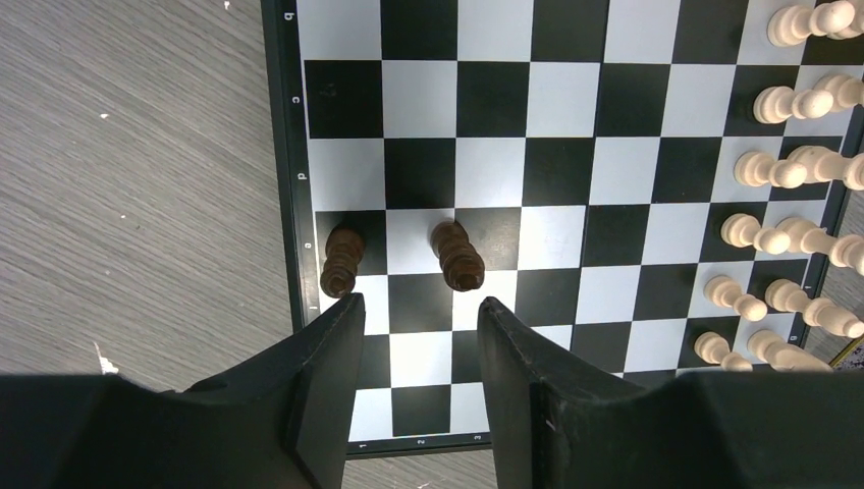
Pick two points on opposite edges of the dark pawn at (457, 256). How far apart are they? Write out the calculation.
Actual size ≈ 1.4 cm
Edge pixels: (440, 263), (474, 250)
Size in the image = √((474 - 440)² + (263 - 250)²) = 36 px
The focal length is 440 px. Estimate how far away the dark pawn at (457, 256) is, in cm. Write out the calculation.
Distance = focal length × actual size / size in the image = 440 × 1.4 / 36 = 17.1 cm
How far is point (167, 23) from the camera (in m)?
0.183
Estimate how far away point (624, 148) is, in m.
0.203
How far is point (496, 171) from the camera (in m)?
0.200
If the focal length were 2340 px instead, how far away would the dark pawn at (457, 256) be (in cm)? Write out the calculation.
Distance = focal length × actual size / size in the image = 2340 × 1.4 / 36 = 91.0 cm
